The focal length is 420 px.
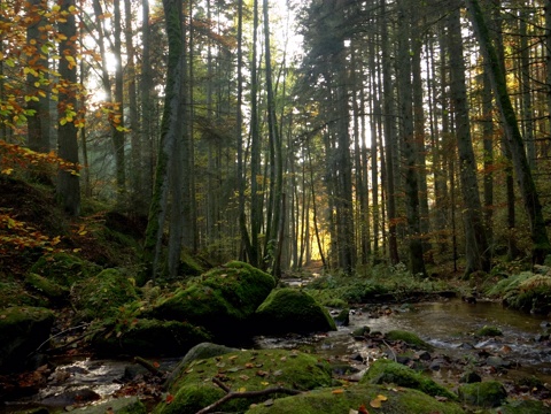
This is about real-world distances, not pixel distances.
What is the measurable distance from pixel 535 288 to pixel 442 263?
42.5 feet

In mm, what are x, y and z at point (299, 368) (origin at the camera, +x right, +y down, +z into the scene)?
(234, 1605, 4208)

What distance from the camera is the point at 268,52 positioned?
670 inches

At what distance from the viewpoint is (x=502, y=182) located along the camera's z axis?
19325mm

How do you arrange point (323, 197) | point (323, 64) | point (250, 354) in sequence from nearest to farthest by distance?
1. point (250, 354)
2. point (323, 64)
3. point (323, 197)

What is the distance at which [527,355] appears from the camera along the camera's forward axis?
581cm

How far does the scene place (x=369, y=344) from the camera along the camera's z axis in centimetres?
703

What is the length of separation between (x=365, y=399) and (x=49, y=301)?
8.33 meters

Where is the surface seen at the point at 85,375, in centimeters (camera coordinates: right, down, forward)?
(-262, 232, 581)

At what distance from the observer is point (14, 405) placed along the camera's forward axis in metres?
4.67

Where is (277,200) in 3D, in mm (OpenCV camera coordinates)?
(72, -268, 17719)

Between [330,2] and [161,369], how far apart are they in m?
17.4

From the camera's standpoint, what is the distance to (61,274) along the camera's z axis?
10603mm

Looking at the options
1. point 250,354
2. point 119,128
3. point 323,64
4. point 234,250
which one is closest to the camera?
point 250,354

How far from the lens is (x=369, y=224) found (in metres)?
23.6

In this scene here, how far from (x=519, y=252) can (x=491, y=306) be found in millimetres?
5604

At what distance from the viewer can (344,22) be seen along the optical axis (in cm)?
1577

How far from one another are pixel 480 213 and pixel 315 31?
1260cm

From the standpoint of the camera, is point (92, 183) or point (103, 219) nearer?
point (103, 219)

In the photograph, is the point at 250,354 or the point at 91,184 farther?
the point at 91,184

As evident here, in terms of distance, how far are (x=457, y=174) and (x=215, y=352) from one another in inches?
597

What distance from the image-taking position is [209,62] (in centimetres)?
2830

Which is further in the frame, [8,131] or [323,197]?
[323,197]
